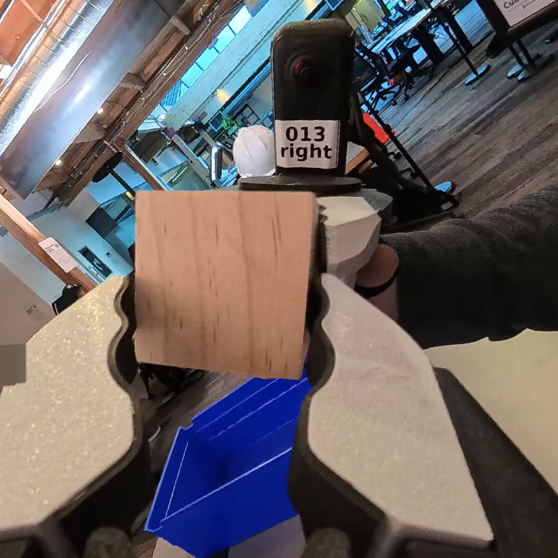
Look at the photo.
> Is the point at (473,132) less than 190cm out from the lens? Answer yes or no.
No
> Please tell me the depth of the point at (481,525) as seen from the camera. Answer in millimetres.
Looks like 63mm.
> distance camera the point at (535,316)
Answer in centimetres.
About 35.5cm from the camera.
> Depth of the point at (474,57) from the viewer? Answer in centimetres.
I'd say 517.5cm.
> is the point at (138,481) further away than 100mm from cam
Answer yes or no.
No
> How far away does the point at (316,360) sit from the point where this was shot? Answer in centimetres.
About 10.3cm.
